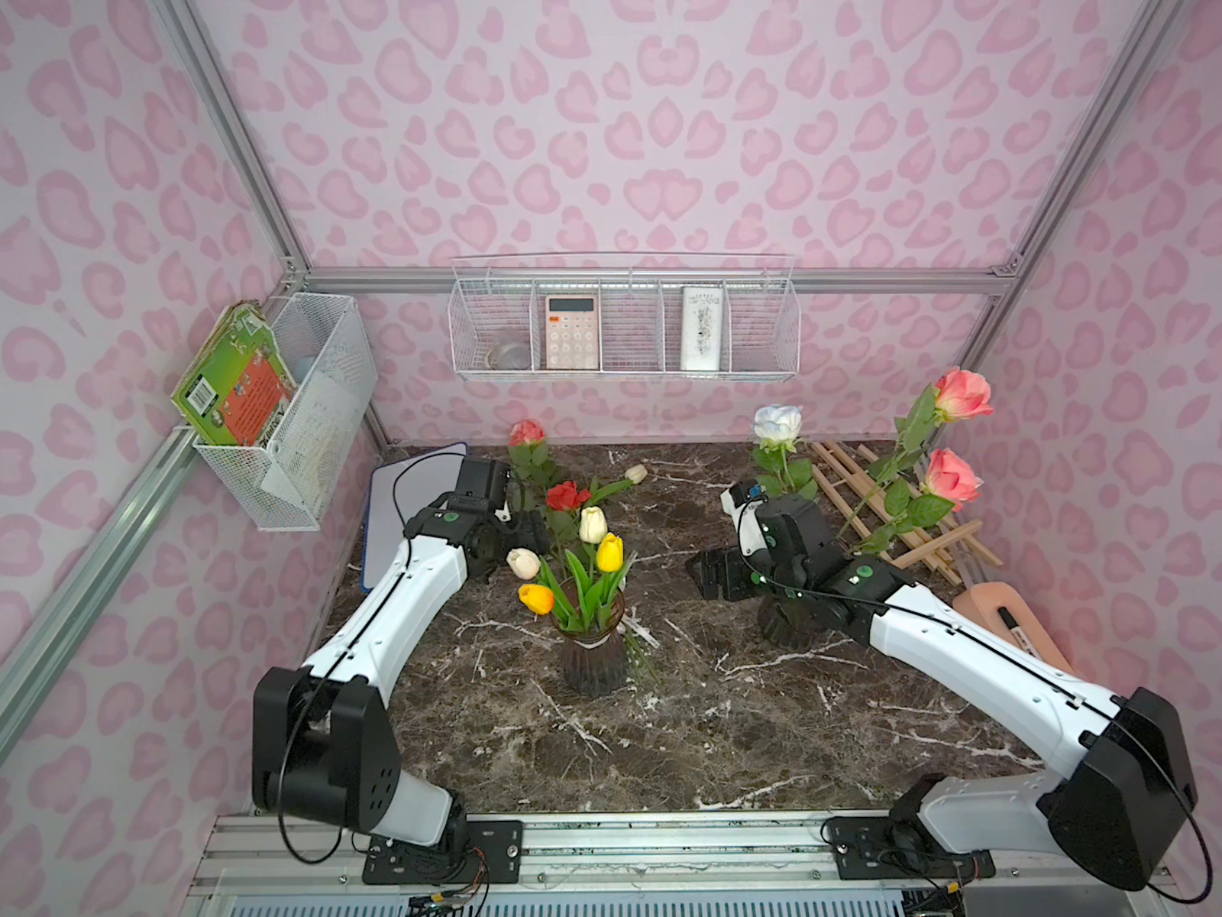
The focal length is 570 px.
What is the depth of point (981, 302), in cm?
103.0
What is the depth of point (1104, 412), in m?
0.835
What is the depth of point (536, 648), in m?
0.939
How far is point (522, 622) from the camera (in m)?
0.966
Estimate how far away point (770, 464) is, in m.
0.801
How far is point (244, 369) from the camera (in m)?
0.738
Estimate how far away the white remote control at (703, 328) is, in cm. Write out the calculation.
True span ≈ 13.5 cm
Edge pixels: (703, 286), (703, 371)
Apparent span = 371 - 286 = 85 px
Distance from the camera = focal length · true span / apparent span = 570 · 13.5 / 85 = 90.5 cm
